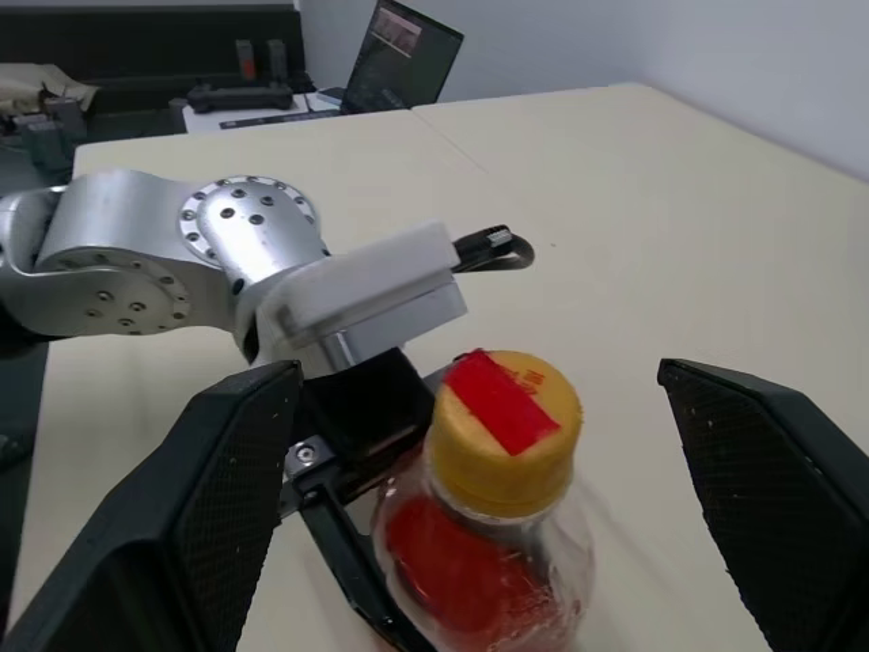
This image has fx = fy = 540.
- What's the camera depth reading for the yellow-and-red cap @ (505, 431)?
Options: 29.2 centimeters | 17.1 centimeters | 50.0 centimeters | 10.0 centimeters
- 10.0 centimeters
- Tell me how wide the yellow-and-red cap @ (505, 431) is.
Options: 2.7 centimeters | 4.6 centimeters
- 2.7 centimeters
